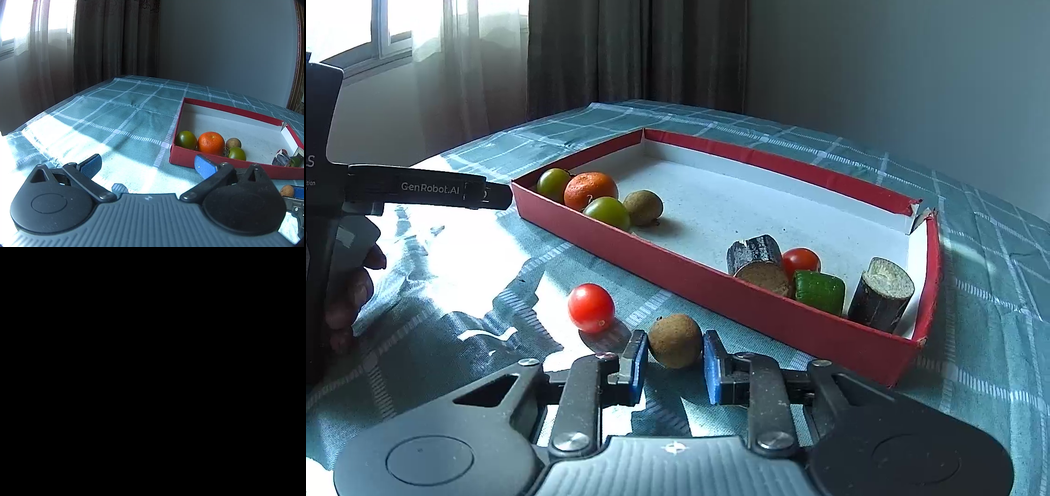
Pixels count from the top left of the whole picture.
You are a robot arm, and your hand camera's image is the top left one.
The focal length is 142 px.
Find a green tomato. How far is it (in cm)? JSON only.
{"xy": [185, 139], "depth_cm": 19.4}
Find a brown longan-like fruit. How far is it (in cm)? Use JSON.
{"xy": [233, 143], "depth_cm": 19.6}
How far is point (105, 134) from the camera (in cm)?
23.9
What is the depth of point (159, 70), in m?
1.29
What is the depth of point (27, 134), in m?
0.21
